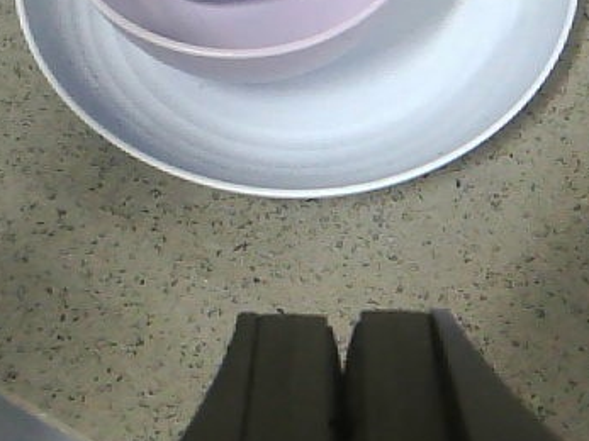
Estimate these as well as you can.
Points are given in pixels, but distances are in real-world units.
straight-line distance the point at <72, 333> to the point at <228, 421>: 22.9 cm
the point at <331, 436> distance from lens: 8.8 cm
depth reading for the point at <72, 333>: 30.7 cm
measured depth of the point at <99, 379>: 30.1 cm
the point at <228, 421> depth: 9.0 cm
